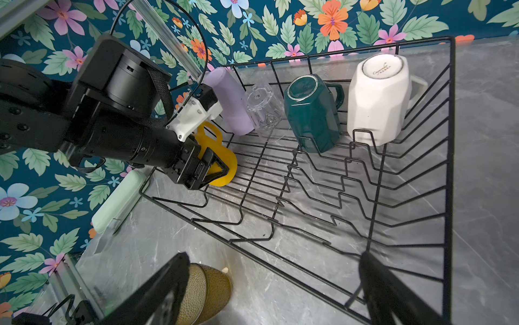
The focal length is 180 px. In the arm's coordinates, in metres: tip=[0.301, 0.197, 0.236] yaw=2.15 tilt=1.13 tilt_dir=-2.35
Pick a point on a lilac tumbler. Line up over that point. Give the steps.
Lilac tumbler: pixel (230, 101)
Spot straight below the gripper: (334, 281)
Gap right in the picture ~ -0.131 m
Gap up in the picture ~ 0.293 m
Picture right, in the arm's axes = (cos(yaw), sin(yaw)) = (cos(2.15), sin(2.15)) = (-0.547, 0.837)
Picture up, in the arm's axes = (-sin(yaw), cos(yaw)) = (-0.837, -0.547)
Move = gap right * picture right + gap up * picture up = -0.131 * (-0.547, 0.837) + 0.293 * (-0.837, -0.547) = (-0.174, -0.270) m
New position = tip + move = (0.301, 0.197) + (-0.174, -0.270) = (0.127, -0.073) m
Distance to move = sqrt((-0.174)**2 + (-0.270)**2) = 0.321 m
Already lined up (within 0.02 m)? 0.321 >= 0.02, so no
